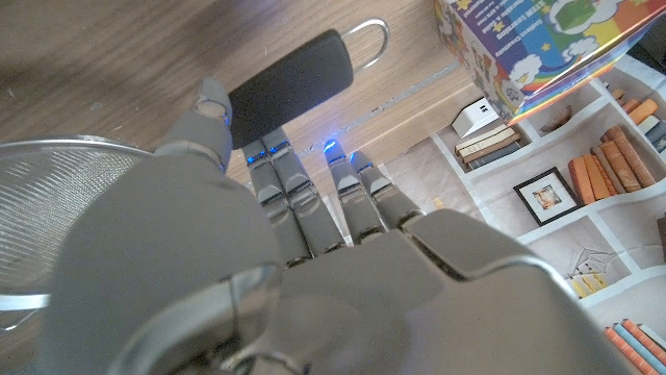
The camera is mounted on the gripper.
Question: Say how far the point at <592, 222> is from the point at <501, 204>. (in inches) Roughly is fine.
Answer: 7 in.

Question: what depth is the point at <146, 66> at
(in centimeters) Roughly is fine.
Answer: 16 cm.

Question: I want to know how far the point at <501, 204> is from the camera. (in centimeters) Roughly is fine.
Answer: 54 cm.

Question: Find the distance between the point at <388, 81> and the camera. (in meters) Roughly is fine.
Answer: 0.31 m.

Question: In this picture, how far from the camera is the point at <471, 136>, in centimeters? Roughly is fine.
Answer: 59 cm.

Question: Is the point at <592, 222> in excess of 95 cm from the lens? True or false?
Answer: False.

